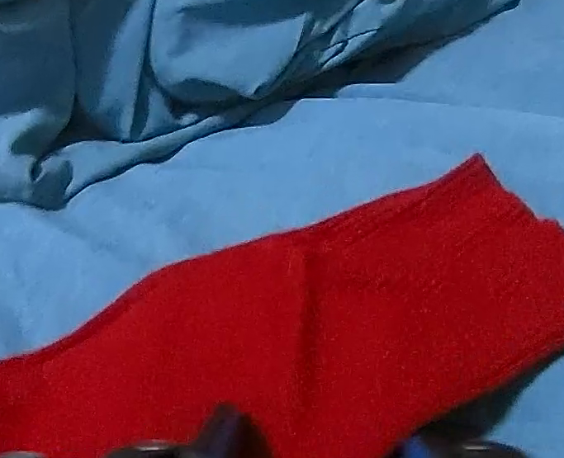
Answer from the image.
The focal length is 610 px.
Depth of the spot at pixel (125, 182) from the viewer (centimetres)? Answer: 26.8 cm from the camera.
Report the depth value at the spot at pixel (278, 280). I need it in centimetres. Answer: It's about 16.4 cm away.
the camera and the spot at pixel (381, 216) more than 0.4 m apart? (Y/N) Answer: N.
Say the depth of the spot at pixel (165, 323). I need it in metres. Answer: Maybe 0.166 m.
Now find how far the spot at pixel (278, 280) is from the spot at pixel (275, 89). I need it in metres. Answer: That's roughly 0.139 m.
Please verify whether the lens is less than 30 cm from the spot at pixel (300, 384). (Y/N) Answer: Y.
